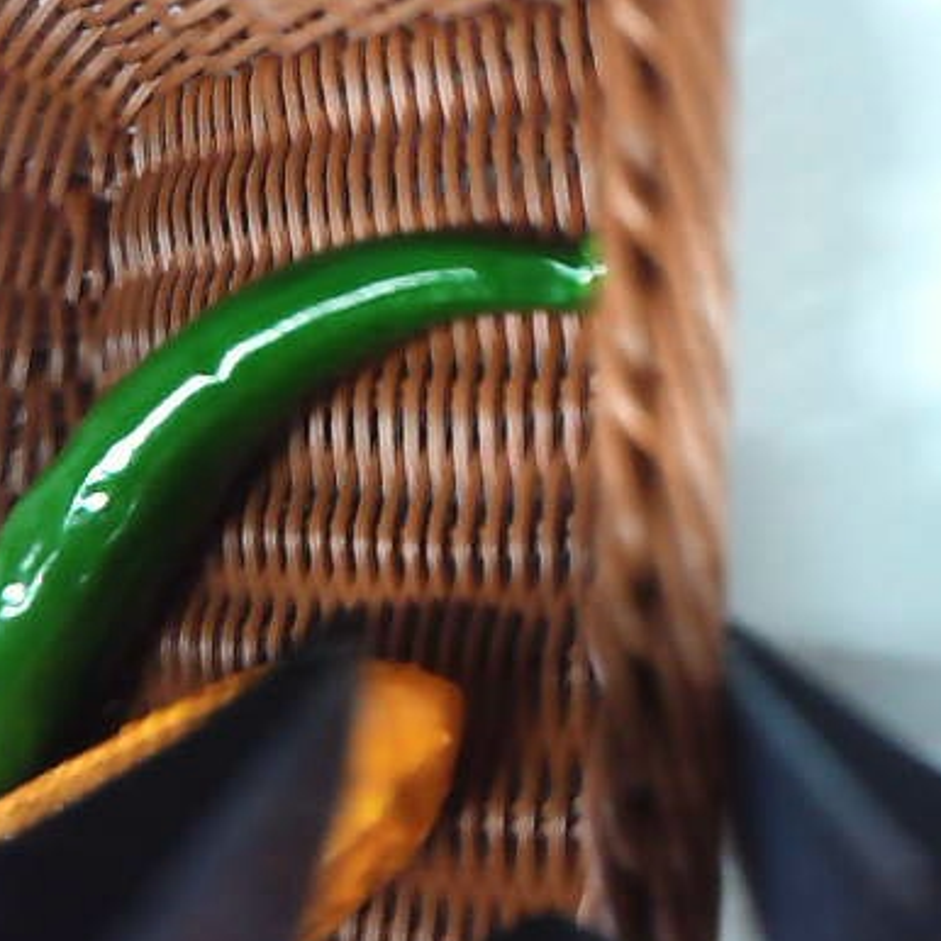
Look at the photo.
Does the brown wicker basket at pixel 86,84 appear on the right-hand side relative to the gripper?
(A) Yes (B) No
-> (B)
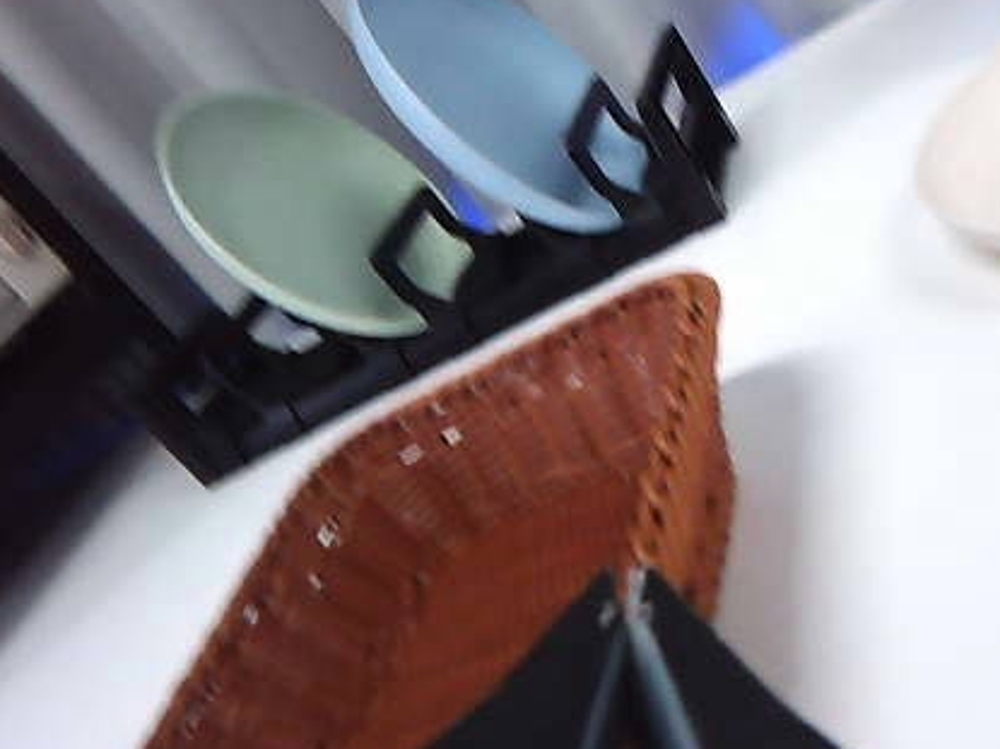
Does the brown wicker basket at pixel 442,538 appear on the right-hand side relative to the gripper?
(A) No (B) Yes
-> (A)
